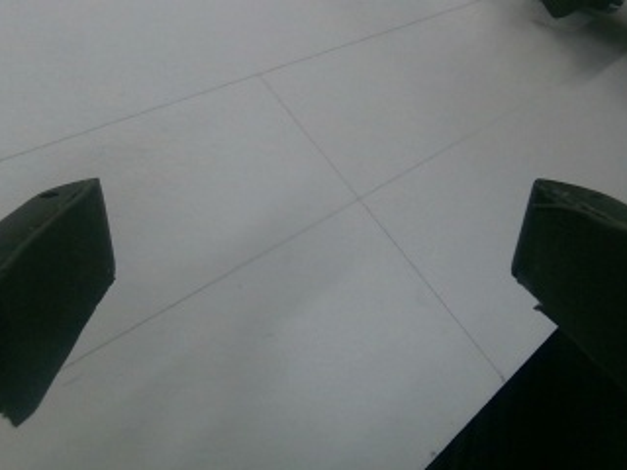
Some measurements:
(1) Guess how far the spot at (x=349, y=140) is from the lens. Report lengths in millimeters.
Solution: 236
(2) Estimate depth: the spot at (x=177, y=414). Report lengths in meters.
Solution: 0.150
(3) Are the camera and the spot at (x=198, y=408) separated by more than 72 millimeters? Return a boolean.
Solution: True
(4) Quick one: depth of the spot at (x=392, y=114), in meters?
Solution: 0.255
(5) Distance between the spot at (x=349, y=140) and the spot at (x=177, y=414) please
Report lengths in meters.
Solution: 0.161
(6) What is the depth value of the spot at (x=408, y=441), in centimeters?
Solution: 17.1
